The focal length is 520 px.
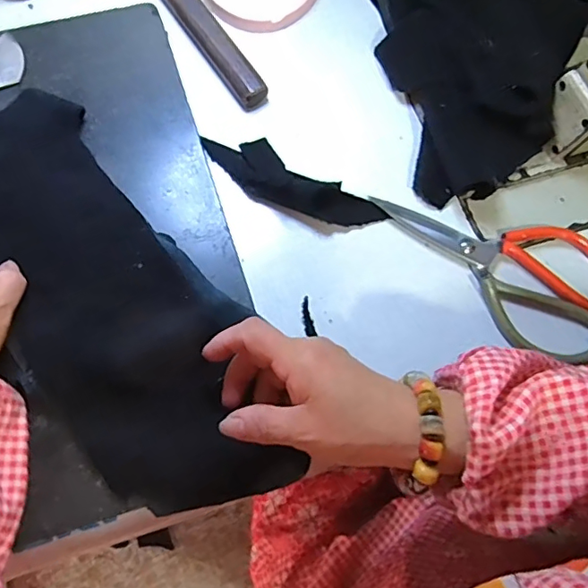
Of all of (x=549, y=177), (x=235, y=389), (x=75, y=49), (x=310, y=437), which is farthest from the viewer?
(x=549, y=177)

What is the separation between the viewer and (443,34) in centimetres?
43.2

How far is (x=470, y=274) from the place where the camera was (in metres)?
0.427

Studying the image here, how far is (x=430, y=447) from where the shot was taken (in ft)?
0.910

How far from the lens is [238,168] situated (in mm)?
420

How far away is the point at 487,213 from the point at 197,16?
308 mm

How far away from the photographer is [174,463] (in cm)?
33.7

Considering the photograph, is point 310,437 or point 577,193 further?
point 577,193

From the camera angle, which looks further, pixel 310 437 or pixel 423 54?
pixel 423 54

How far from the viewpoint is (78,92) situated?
0.400 meters

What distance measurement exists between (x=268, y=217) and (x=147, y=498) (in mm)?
225

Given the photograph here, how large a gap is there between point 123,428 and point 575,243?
0.379 m

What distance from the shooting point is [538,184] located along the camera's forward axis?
451 millimetres

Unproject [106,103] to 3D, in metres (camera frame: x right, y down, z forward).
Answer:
(-0.155, -0.158, 0.403)

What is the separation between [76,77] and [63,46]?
1.41 inches

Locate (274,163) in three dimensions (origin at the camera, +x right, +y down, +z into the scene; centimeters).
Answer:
(-1.7, -10.9, 42.0)

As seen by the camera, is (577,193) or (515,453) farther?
(577,193)

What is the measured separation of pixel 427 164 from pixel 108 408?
0.309 meters

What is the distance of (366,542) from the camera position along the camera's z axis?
0.443m

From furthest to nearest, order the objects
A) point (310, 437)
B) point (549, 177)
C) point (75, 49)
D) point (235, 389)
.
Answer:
1. point (549, 177)
2. point (75, 49)
3. point (235, 389)
4. point (310, 437)

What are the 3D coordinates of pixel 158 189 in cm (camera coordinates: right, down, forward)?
(-10.6, -8.2, 38.9)

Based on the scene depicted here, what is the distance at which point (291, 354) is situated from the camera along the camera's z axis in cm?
29.8

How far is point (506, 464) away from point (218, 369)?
7.03 inches
